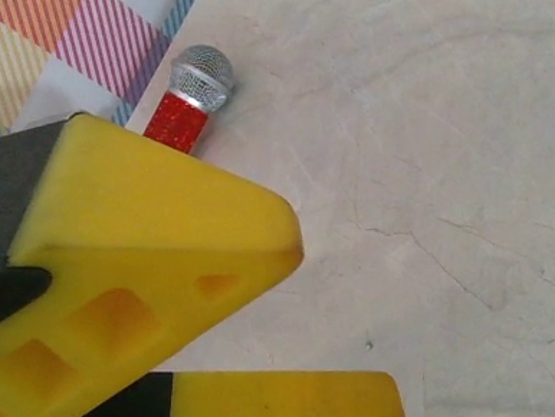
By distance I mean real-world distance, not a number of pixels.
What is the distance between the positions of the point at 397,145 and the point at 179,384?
21.6cm

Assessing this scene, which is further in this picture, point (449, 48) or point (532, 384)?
point (449, 48)

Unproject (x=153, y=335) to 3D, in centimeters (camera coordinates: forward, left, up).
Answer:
(7.6, 1.7, -1.8)

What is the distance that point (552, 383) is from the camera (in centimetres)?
21.9

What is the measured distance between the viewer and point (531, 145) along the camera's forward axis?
26.8 centimetres

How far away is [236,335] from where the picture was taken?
0.344 metres

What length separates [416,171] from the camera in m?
0.306

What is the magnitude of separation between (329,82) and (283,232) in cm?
31.9

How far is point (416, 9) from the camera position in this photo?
0.358 meters

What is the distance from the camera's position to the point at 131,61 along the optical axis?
632mm

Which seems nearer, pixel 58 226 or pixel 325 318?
pixel 58 226

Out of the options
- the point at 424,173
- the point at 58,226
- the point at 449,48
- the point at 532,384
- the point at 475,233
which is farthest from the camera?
the point at 449,48

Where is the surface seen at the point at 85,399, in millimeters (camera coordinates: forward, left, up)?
(75, 26, -26)

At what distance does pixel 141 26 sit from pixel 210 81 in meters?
0.249

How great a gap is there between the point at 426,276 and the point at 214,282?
215 millimetres

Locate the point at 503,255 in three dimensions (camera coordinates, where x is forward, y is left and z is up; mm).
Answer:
(255, -101, -21)

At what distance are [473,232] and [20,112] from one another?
483mm

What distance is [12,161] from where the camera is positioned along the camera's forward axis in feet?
0.274

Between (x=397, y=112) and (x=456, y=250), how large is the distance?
0.098 m

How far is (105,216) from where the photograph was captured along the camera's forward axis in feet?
0.226

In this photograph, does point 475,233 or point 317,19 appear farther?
point 317,19

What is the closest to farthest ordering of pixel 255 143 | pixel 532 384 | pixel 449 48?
pixel 532 384 → pixel 449 48 → pixel 255 143

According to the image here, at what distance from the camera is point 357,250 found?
0.309 meters
